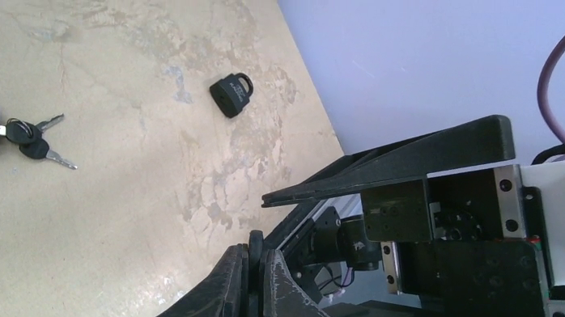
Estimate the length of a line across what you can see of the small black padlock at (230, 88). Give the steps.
Real span: about 5.1 cm
Opposite edges: (224, 78), (243, 107)
Span in pixels = sqrt((243 - 224)^2 + (107 - 78)^2) = 35 px
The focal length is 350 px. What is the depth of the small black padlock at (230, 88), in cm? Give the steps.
Depth = focal length * real span / span in pixels = 350 * 5.1 / 35 = 51.0 cm
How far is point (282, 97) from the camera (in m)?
0.668
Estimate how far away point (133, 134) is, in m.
0.423
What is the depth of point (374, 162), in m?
0.178
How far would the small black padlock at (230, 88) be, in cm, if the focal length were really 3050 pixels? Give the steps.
Depth = focal length * real span / span in pixels = 3050 * 5.1 / 35 = 444.4 cm
